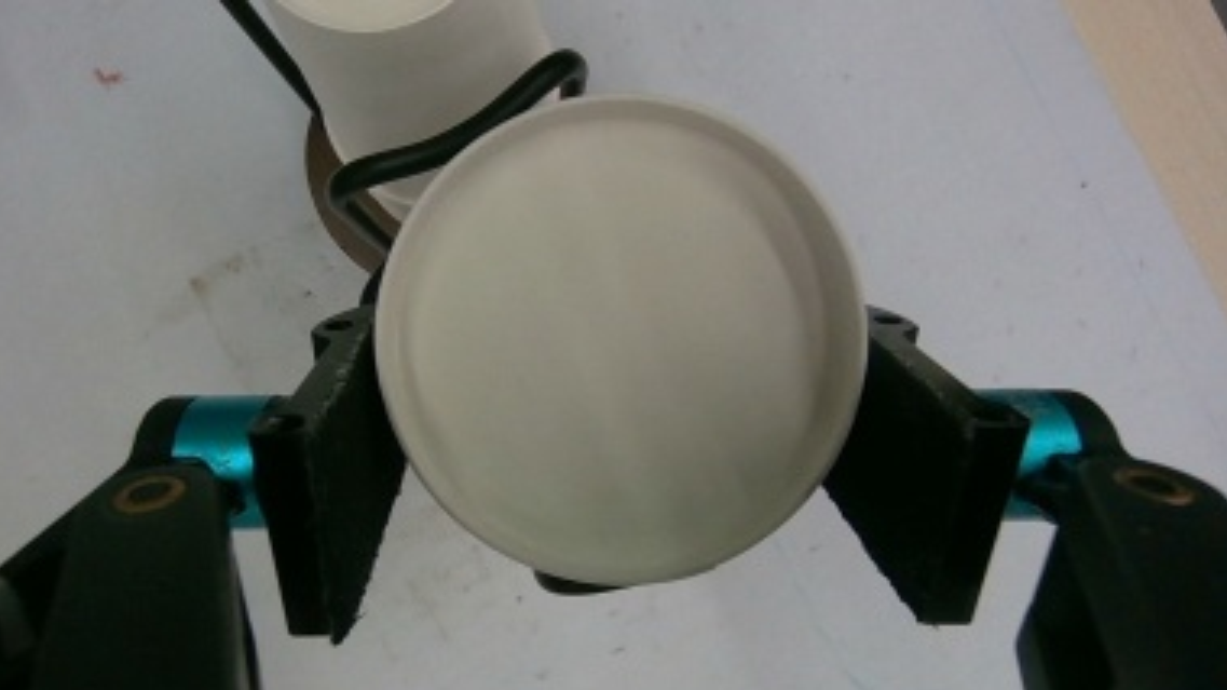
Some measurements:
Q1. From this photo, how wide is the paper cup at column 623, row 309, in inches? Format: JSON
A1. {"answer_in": 2.4}

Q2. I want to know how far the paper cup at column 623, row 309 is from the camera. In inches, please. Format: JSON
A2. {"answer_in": 3.6}

